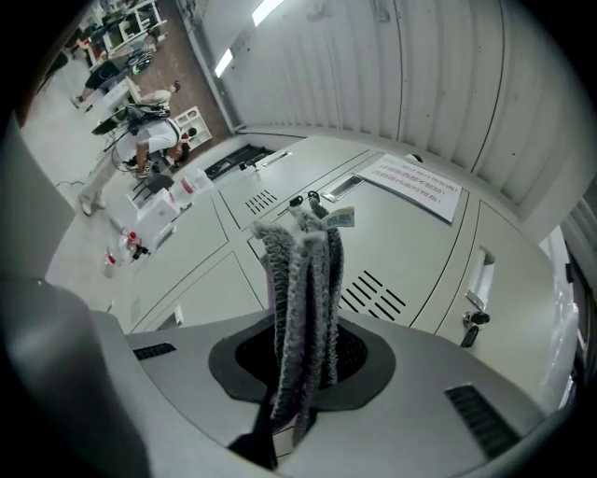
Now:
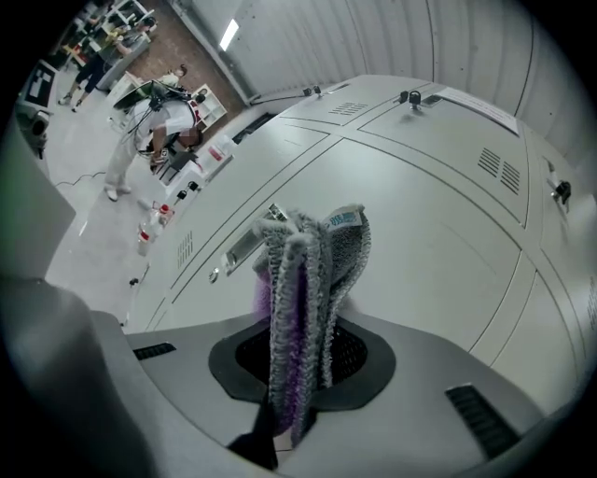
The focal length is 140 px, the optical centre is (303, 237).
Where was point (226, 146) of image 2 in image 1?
[198, 179]
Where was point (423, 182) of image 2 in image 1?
hidden
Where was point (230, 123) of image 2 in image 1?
[214, 148]
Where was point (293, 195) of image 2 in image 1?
[188, 303]
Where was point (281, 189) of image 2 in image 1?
[185, 294]
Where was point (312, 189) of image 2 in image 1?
[198, 303]
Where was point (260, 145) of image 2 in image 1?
[192, 227]
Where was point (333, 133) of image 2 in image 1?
[230, 242]
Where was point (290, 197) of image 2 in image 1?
[187, 304]
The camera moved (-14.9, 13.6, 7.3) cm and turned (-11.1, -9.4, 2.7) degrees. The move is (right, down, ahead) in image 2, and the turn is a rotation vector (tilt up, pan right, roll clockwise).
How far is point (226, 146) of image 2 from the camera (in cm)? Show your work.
Match in image 1: (198, 179)
Lens distortion: too large to triangulate
Estimated depth ~ 123.7 cm
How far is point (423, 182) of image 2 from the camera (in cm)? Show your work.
Match in image 1: hidden, so can't triangulate
Estimated depth ~ 11.3 cm
